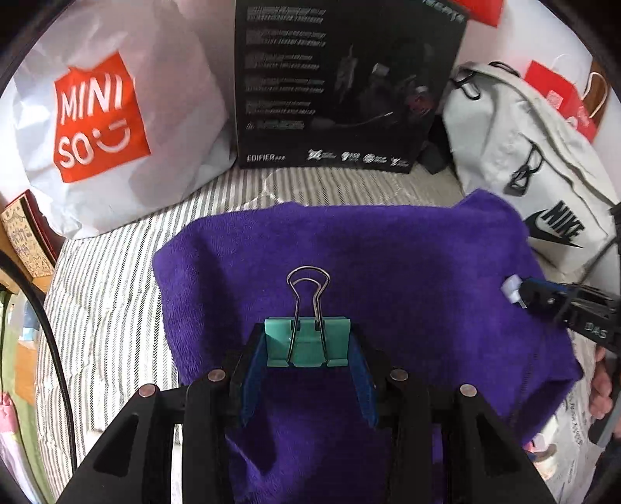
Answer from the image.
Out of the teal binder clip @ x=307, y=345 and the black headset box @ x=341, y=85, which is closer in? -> The teal binder clip.
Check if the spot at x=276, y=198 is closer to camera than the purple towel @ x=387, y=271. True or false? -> False.
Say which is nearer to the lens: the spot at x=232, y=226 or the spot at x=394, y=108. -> The spot at x=232, y=226.
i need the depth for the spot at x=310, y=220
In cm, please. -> 16.4 centimeters.
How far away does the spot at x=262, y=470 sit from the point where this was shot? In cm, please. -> 9.7 centimeters.
